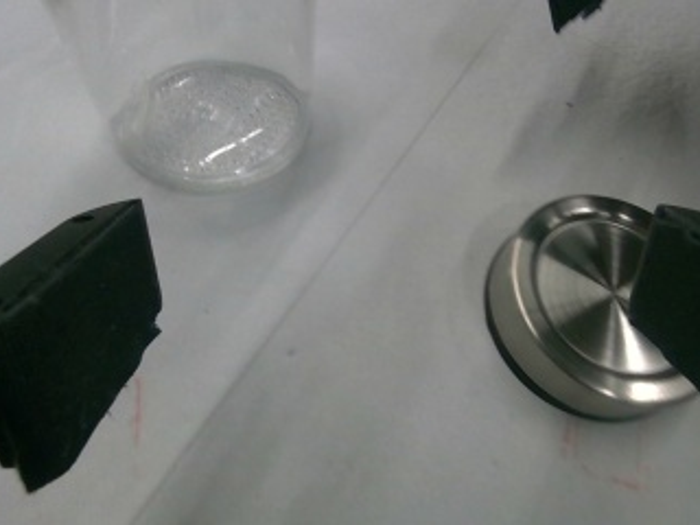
camera to the spot at pixel (44,158) distance pls
(in millimetres) Leave out the unit.
Answer:
172
Depth reading at the spot at pixel (613,499) in millimetres? Leave out the unit.
Answer:
135
How far back from the lens is the spot at pixel (502,397) in millimetres? Leave out the unit.
Answer:
147
Could you check if the spot at pixel (169,134) is closer to the camera than 300 mm?
Answer:
Yes
